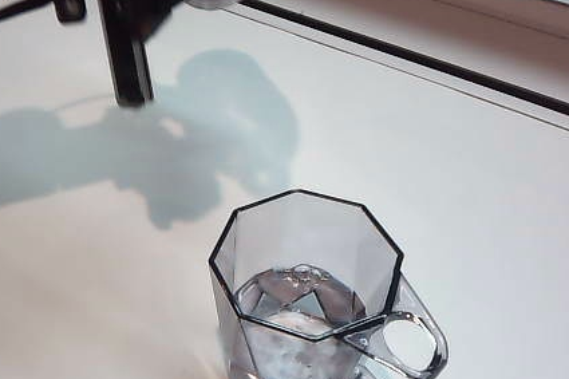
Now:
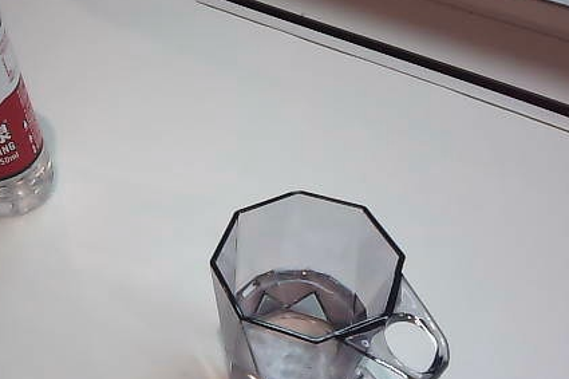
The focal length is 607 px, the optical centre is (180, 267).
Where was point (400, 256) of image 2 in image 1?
[399, 254]
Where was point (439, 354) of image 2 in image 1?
[438, 352]
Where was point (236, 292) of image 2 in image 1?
[235, 291]
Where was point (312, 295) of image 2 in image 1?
[311, 293]
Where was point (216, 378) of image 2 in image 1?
[215, 377]
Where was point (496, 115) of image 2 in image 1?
[497, 114]
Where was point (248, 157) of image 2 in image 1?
[248, 156]
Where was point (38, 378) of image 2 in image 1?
[37, 376]
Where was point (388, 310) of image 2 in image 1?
[387, 308]
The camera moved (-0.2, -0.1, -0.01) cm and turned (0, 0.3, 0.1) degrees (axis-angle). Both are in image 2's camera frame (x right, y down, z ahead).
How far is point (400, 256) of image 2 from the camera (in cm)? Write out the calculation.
In image 1: (399, 254)
Lens distortion: small
With the camera's turn undone = (399, 254) rotated by (0, -0.3, -0.1) degrees = (395, 254)
Disparity in x = 395 - 400 = -5 px, too small to triangulate
Depth: about 25.7 cm
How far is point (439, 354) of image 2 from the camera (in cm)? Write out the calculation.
In image 1: (438, 352)
Lens distortion: small
With the camera's turn undone = (438, 352) rotated by (0, -0.3, -0.1) degrees = (434, 351)
Disparity in x = 434 - 439 = -5 px, too small to triangulate
Depth: about 24.5 cm
